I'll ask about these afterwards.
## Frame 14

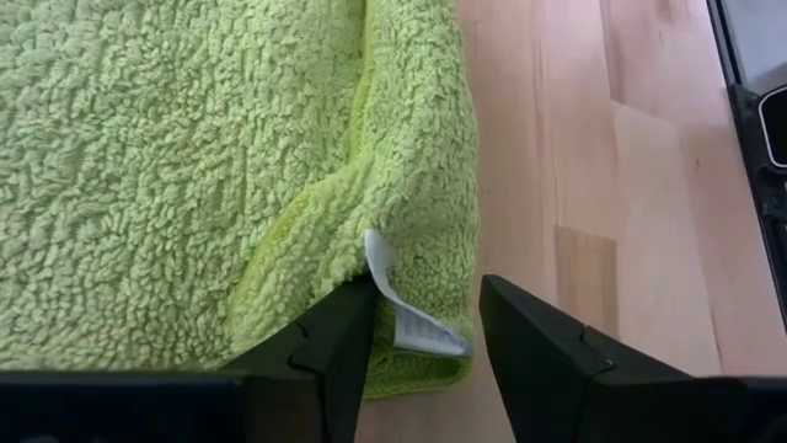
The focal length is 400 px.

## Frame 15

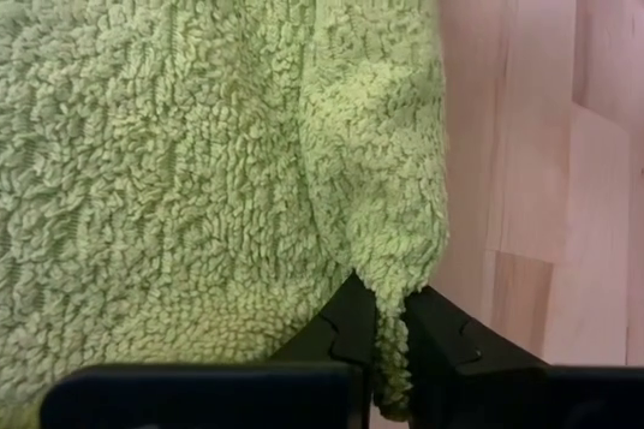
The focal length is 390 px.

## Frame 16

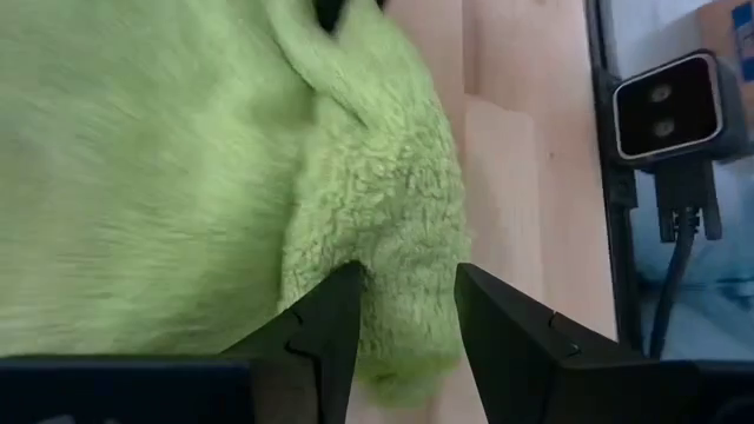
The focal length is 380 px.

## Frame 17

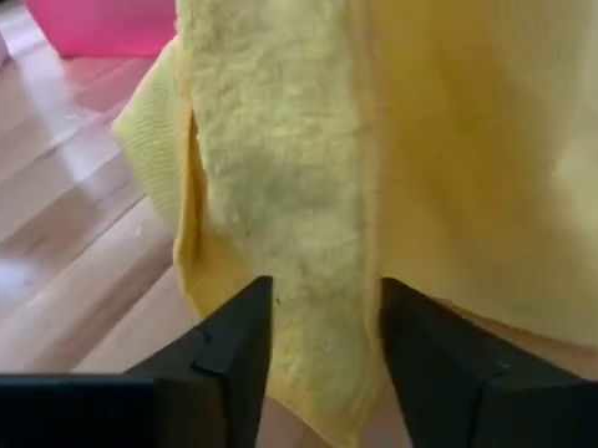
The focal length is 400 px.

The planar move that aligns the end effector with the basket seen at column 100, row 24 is 6.5 inches to the left and 3.9 inches up.
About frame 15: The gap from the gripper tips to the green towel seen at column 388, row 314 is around 1.0 inches.
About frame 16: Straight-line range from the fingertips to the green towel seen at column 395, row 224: 0.7 inches.
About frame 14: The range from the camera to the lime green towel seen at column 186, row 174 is 4.0 inches.
